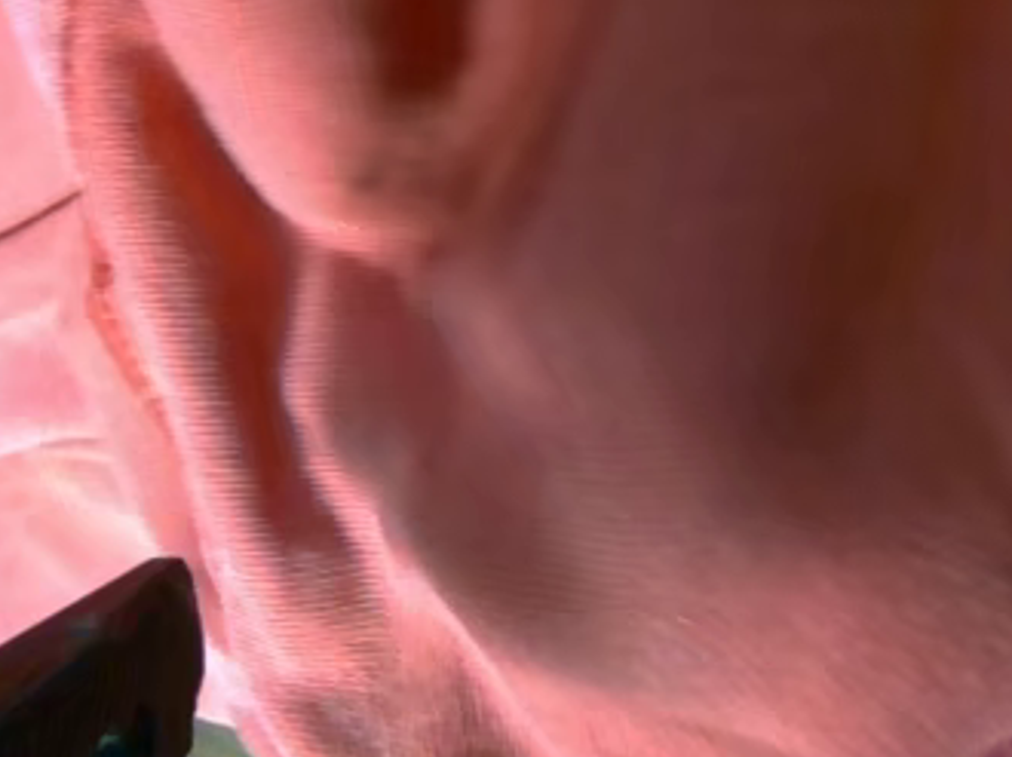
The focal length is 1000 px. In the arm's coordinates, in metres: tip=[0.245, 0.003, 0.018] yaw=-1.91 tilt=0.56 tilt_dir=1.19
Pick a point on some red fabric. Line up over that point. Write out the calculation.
Red fabric: at (455, 234)
Spot straight below the gripper: (617, 643)
Error right in the picture ≈ -0.019 m
Error up in the picture ≈ 0.038 m
Picture right, in the arm's axes = (cos(yaw), sin(yaw)) = (cos(-1.91), sin(-1.91)) = (-0.333, -0.943)
Picture up, in the arm's axes = (-sin(yaw), cos(yaw)) = (0.943, -0.333)
Move = error right × picture right + error up × picture up = -0.019 × (-0.333, -0.943) + 0.038 × (0.943, -0.333) = (0.042, 0.005) m
Goal = tip + move = (0.245, 0.003) + (0.042, 0.005) = (0.287, 0.008) m
Length of the move = √(0.042² + 0.005²) = 0.042 m
Already lined up (within 0.02 m)? 0.042 ≥ 0.02, so no
